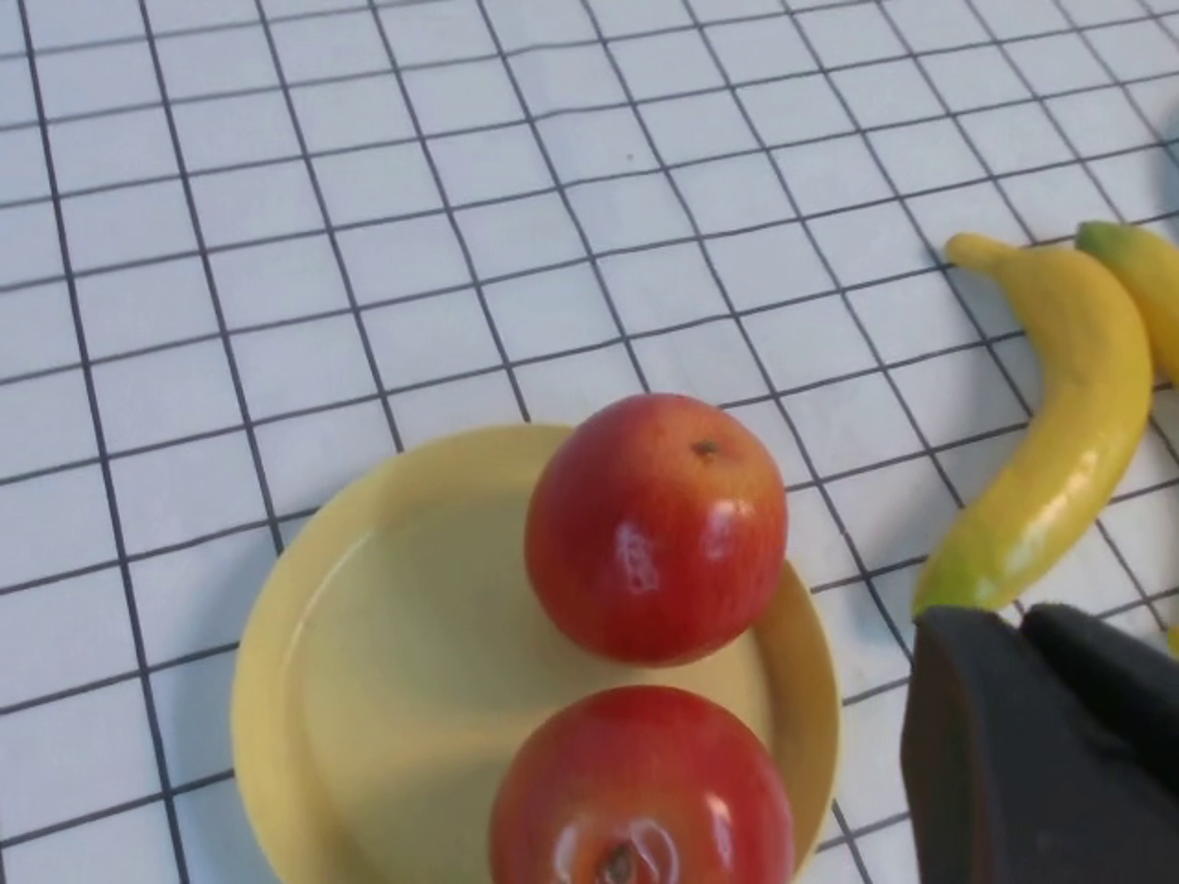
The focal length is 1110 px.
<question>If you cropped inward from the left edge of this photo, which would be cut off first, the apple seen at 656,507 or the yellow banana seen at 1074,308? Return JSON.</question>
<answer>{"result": "the apple"}</answer>
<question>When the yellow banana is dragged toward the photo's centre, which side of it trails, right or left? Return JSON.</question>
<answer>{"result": "right"}</answer>
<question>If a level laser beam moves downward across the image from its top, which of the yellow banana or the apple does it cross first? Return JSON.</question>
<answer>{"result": "the yellow banana"}</answer>
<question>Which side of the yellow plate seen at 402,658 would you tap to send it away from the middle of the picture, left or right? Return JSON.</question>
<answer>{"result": "right"}</answer>
